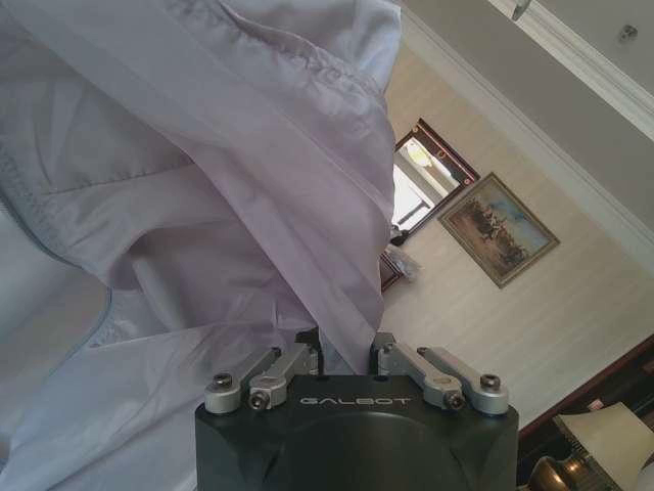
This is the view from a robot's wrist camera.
- i need the depth for point (570, 121)
- 2.87 meters
- Point (571, 130) and point (496, 94): which one is nearer to the camera?
- point (571, 130)
- At what distance from the camera does point (604, 136) appear?
- 2.67 meters
- please estimate depth for point (612, 17)
- 2.09 meters
